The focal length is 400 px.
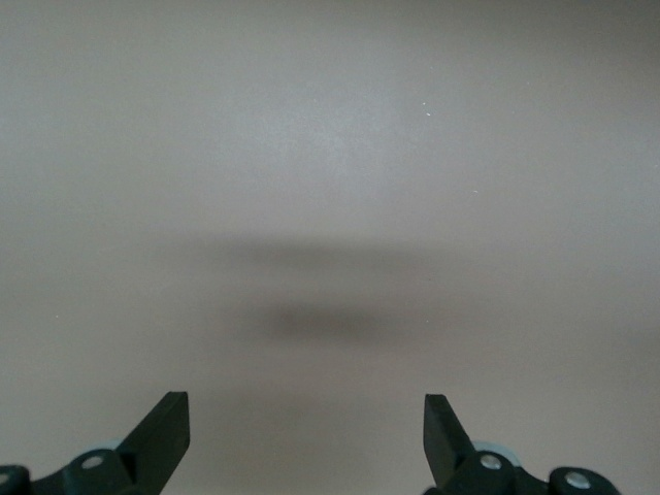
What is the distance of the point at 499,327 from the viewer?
0.479m

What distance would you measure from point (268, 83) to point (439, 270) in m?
0.284

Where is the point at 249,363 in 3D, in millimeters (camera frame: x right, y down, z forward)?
(-100, 133, 479)

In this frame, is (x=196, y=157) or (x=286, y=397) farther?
(x=286, y=397)

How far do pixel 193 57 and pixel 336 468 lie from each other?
0.513m

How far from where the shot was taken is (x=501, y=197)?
1.484 ft

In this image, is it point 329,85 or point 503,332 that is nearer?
point 329,85

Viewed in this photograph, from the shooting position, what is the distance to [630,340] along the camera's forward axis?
0.483m

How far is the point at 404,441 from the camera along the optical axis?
0.506 meters

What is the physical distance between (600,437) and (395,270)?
341mm

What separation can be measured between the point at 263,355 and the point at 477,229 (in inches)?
11.46

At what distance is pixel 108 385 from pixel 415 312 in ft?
1.245

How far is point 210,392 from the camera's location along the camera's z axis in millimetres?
484

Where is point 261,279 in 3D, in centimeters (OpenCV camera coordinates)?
(-8.3, 3.1, 46.4)

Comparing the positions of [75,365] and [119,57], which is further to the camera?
[75,365]

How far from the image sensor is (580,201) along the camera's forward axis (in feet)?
1.491

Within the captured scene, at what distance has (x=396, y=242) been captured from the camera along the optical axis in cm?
46.1

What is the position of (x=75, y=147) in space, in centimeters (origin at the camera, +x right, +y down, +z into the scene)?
(-28.4, -11.6, 43.8)

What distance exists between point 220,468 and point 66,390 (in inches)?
8.30

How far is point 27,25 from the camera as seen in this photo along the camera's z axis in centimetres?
41.9

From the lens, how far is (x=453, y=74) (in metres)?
0.432
